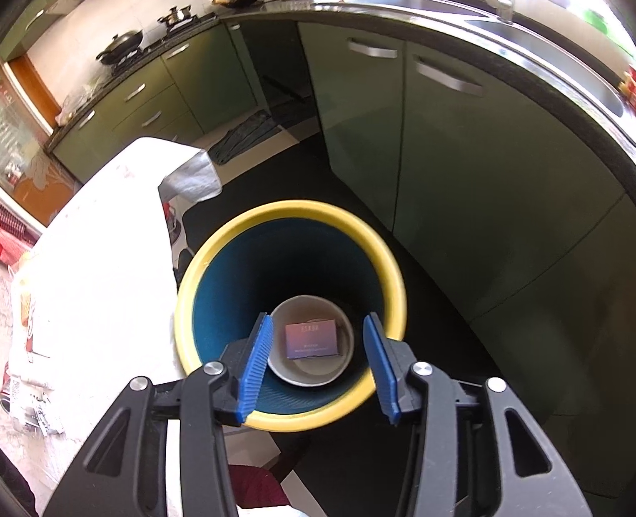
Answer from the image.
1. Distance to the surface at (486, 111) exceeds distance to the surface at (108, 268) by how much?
The depth offset of the surface at (486, 111) relative to the surface at (108, 268) is 0.037m.
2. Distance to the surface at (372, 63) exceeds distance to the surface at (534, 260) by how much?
The depth offset of the surface at (372, 63) relative to the surface at (534, 260) is 0.075m.
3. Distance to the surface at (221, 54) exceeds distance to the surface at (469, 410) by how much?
The depth offset of the surface at (221, 54) relative to the surface at (469, 410) is 0.966m.
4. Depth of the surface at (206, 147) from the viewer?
The range from the camera to the surface at (206, 147) is 1.480m.
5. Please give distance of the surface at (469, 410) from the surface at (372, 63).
Taking depth into account, the surface at (469, 410) and the surface at (372, 63) are 0.569m apart.
